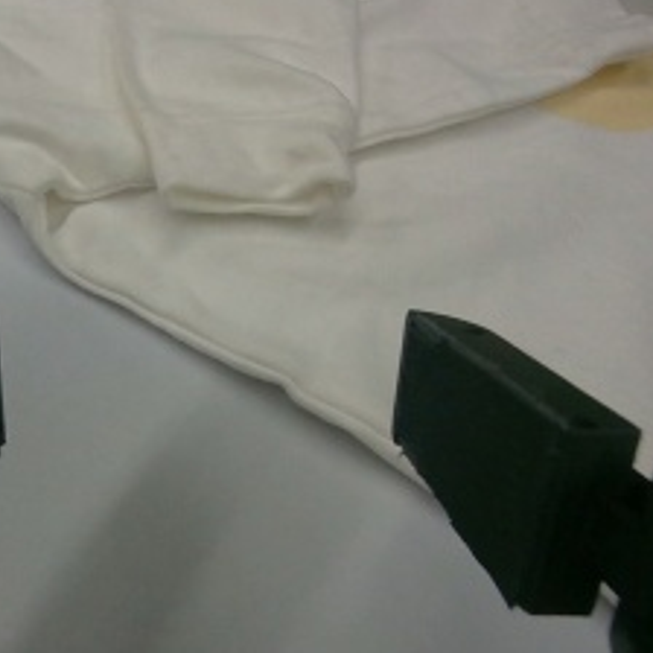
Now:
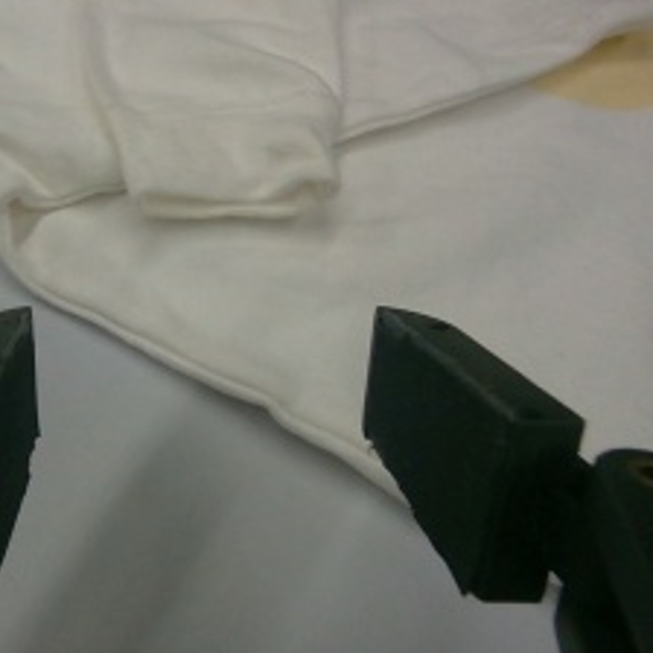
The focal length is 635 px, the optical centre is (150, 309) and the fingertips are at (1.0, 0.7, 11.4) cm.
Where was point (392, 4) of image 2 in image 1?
[406, 27]
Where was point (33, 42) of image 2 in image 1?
[69, 50]
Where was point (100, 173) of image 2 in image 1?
[131, 170]
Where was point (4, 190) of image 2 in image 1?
[41, 181]
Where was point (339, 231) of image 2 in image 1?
[353, 231]
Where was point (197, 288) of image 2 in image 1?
[219, 277]
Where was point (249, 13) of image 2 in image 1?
[272, 30]
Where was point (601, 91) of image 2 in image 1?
[604, 113]
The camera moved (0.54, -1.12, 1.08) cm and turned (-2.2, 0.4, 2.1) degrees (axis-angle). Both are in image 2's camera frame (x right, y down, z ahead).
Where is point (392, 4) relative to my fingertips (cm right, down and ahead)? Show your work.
Same point in image 1: (406, 27)
Lens distortion: small
Corrected for the turn = (406, 27) rotated by (2.2, -0.4, -2.1) degrees = (394, -11)
Shift in y = -11 − 4 = -15 px
Pixels from centre = -11 − 309 = -320 px
Depth = (focal length × move down − pixels from centre × move ahead) / shift = (635 × (-1.12) − (-320) × 1.08) / (-15) = (-711.2 − (-345.6)) / (-15) = -365.6 / (-15) = 24.4 cm
Right of the camera = (x − centre x) × depth / focal length = (392 − 150) × 24.4 / 635 = 9.3 cm
Down from the camera = (y − centre y) × depth / focal length = (4 − 309) × 24.4 / 635 = -11.7 cm
From the fingertips = (right, down, depth) − fingertips = (9.3, -11.7, 24.4) − (1.0, 0.7, 11.4) = (8.3, -12.4, 13.0) cm
Is that point where the fingertips would close? no
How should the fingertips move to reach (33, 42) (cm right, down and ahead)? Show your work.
Same point in image 1: (69, 50)
Lens distortion: small
Corrected for the turn = (69, 50) rotated by (2.2, -0.4, -2.1) degrees = (53, 24)
Shift in x = 53 − 33 = 20 px
Pixels from centre = 53 − 150 = -97 px
Depth = (focal length × move right − pixels from centre × move ahead) / shift = (635 × 0.54 − (-97) × 1.08) / 20 = (342.9 − (-104.76)) / 20 = 447.66 / 20 = 22.4 cm
Right of the camera = (x − centre x) × depth / focal length = (33 − 150) × 22.4 / 635 = -4.1 cm
Down from the camera = (y − centre y) × depth / focal length = (42 − 309) × 22.4 / 635 = -9.4 cm
From the fingertips = (right, down, depth) − fingertips = (-4.1, -9.4, 22.4) − (1.0, 0.7, 11.4) = (-5.1, -10.1, 11.0) cm
Is that point where the fingertips would close? no
